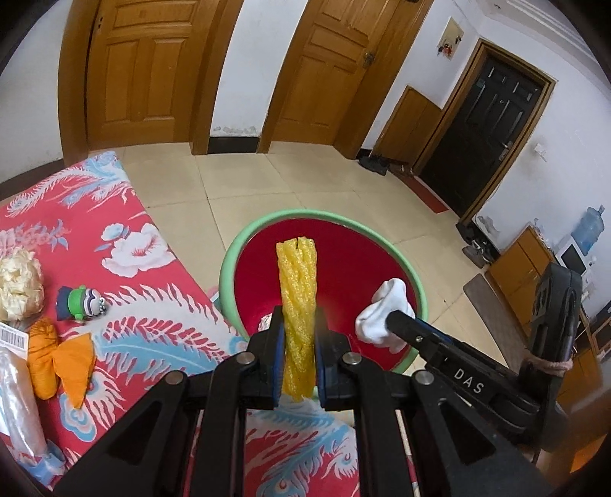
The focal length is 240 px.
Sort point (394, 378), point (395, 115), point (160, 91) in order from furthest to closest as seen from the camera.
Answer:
point (395, 115)
point (160, 91)
point (394, 378)

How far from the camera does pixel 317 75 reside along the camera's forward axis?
1410 millimetres

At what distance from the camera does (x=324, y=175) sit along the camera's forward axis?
1609 mm

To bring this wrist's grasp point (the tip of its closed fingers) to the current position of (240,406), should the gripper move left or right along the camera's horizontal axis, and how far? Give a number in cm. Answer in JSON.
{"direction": "left", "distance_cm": 1.7}

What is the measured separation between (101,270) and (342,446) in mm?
236

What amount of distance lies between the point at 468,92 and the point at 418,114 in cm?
78.2

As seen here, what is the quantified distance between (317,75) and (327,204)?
1.067 metres

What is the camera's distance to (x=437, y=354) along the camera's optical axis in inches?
4.37

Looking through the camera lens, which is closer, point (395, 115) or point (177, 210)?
point (177, 210)

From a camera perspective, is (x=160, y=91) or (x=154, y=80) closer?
(x=154, y=80)

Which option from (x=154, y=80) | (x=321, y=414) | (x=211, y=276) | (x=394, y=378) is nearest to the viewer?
(x=394, y=378)

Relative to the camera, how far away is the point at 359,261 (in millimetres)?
361

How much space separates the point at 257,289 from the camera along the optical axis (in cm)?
37.8

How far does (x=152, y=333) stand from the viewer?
13.6cm

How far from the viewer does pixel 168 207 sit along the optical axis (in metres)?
0.958

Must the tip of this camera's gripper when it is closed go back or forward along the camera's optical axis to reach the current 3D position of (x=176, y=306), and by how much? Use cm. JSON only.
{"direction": "forward", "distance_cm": 2.6}

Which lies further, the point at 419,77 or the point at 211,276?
the point at 419,77

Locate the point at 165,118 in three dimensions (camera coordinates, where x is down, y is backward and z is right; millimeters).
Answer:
(-881, -1159, -895)

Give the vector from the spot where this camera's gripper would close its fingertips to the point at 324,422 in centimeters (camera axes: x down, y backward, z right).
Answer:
(8.3, -0.2, 1.6)

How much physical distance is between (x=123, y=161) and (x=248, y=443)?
156.0 centimetres

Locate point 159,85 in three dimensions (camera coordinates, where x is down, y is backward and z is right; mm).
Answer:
(-1034, -967, -885)

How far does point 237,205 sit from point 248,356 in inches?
43.84

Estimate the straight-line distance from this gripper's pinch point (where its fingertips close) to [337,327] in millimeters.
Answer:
348

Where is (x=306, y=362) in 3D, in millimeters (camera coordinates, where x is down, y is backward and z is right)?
(50, -99, 2)

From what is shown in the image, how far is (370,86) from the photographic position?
1563mm

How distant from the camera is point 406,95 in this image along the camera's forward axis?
1596 millimetres

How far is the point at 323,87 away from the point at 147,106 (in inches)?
51.53
